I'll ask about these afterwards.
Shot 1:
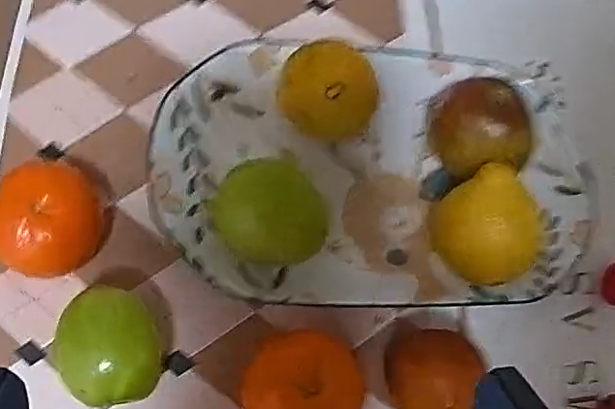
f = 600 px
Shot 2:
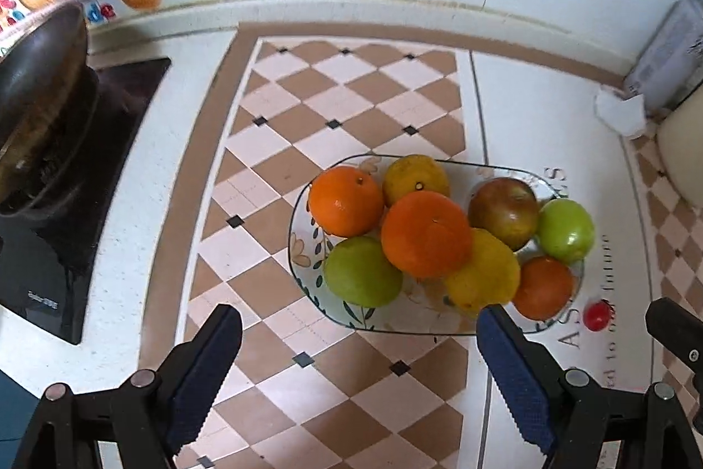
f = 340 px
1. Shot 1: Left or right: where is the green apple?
Left.
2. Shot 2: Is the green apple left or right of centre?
Right.
